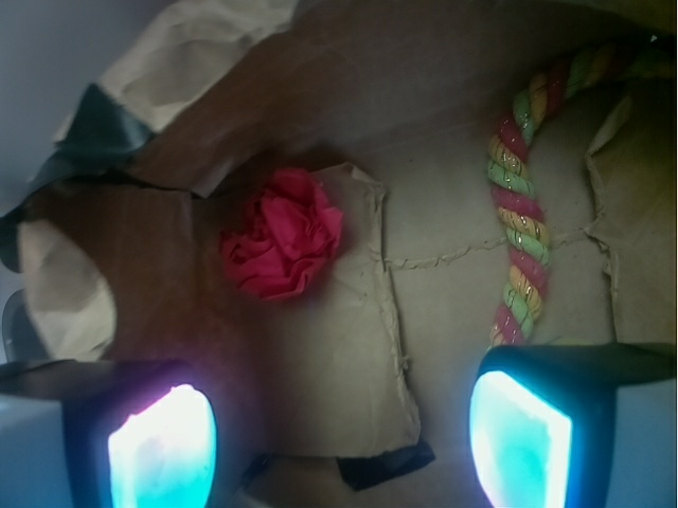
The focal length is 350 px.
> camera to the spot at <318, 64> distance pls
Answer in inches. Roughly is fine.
Maybe 5 in.
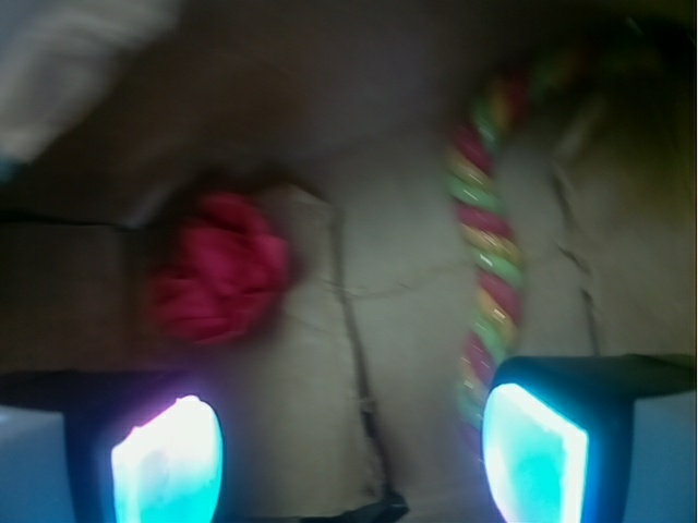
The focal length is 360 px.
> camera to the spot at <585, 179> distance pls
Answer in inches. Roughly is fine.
Maybe 6 in.
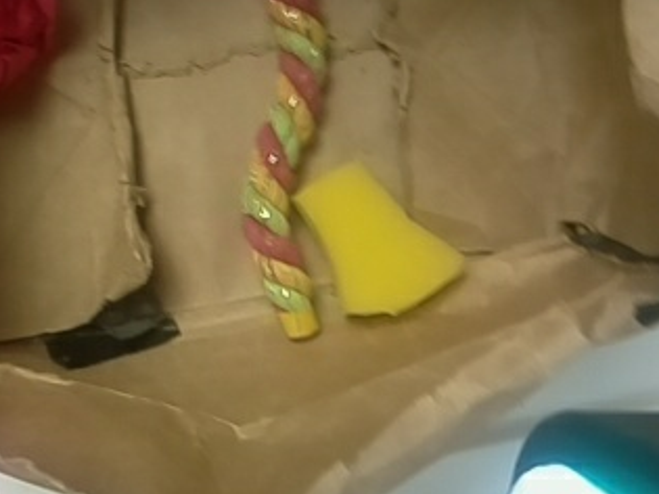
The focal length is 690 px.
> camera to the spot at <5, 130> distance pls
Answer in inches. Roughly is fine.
Maybe 10 in.
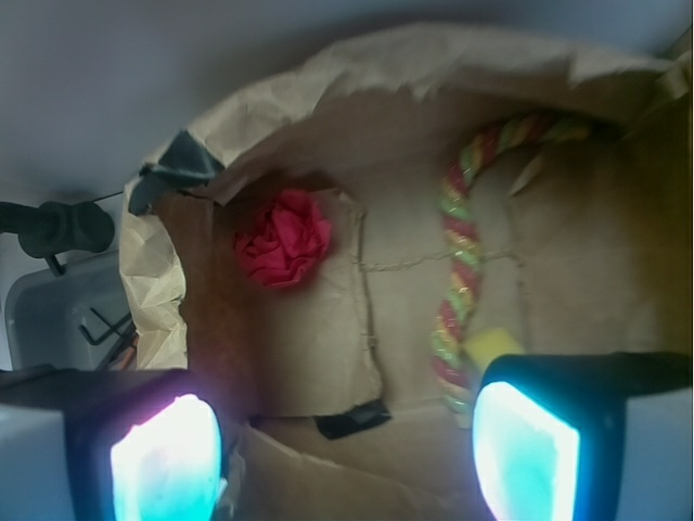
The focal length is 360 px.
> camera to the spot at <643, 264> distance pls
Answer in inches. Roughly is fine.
Maybe 8 in.
